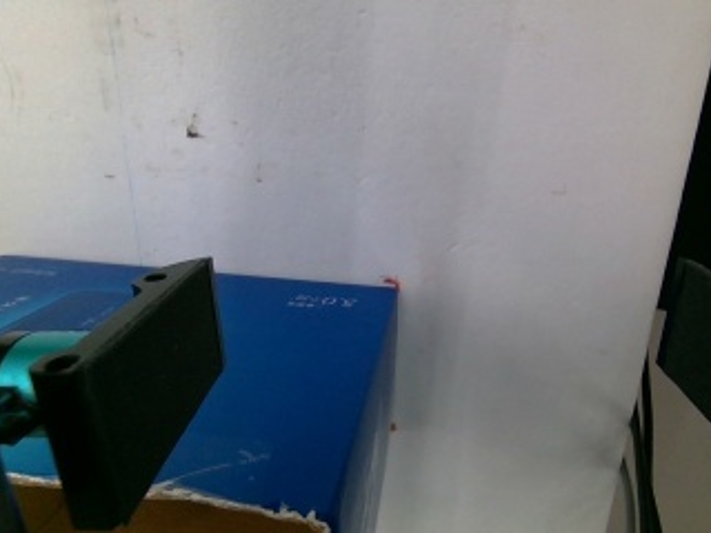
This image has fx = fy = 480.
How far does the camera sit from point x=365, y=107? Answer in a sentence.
Relative to the camera, point x=365, y=107 sits at a depth of 23.9cm.
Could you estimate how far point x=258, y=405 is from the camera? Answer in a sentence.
Point x=258, y=405 lies at roughly 16.4cm from the camera.
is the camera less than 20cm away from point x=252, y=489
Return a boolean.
True
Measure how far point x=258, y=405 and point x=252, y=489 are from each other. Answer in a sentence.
The direct distance between point x=258, y=405 and point x=252, y=489 works out to 3.7cm.
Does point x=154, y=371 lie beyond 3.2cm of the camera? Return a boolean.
True
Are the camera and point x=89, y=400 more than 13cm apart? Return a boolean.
False
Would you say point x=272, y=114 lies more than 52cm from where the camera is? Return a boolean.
False
